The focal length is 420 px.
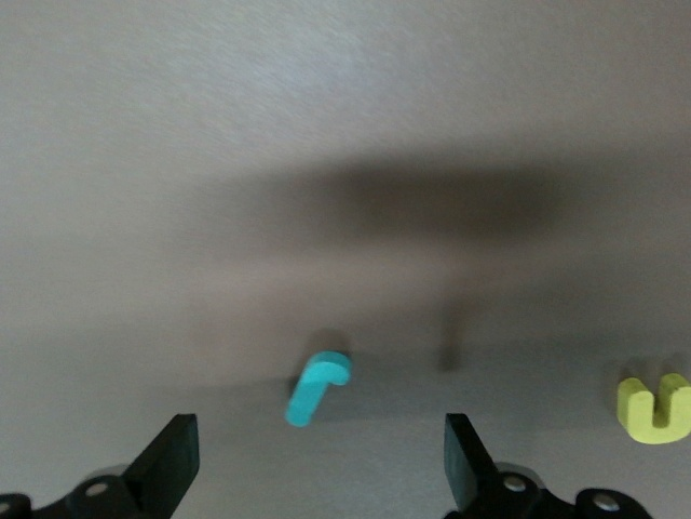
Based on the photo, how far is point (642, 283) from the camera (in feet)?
0.47

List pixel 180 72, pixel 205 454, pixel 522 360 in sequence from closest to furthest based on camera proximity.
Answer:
pixel 180 72, pixel 522 360, pixel 205 454

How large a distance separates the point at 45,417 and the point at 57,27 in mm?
151

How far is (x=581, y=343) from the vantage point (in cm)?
15.3

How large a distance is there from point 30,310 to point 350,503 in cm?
15.2

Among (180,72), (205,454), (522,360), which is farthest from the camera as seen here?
(205,454)

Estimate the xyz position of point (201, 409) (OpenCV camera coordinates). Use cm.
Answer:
(-6.0, 5.9, 17.0)

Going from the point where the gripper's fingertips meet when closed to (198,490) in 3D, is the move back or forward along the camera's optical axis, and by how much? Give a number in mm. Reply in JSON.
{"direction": "forward", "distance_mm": 19}

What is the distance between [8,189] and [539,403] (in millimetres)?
211

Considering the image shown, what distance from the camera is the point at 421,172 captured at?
0.14 metres

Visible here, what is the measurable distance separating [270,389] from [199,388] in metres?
0.03

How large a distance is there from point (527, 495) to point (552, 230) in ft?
0.27

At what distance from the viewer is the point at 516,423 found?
16.4cm

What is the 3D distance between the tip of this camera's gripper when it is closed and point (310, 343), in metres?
0.03

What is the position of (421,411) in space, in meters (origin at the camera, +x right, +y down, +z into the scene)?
(0.029, 0.058, 0.165)

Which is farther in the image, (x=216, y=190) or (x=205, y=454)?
(x=205, y=454)

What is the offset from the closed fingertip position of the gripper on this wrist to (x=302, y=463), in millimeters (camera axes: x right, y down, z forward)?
(-9, 22, 11)

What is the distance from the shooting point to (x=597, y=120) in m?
0.13

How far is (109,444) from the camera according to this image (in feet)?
0.58

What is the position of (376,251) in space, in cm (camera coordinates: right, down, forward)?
(1.0, -0.4, 14.7)

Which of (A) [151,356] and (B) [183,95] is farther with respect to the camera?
(A) [151,356]

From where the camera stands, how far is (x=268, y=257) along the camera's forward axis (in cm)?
14.9

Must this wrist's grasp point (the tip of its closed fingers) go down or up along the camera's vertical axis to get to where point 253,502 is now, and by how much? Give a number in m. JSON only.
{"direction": "down", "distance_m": 0.043}

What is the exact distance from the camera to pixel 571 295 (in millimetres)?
147

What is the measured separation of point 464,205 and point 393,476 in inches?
4.55

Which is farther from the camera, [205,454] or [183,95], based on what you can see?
[205,454]

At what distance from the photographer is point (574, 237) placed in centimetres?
14.1
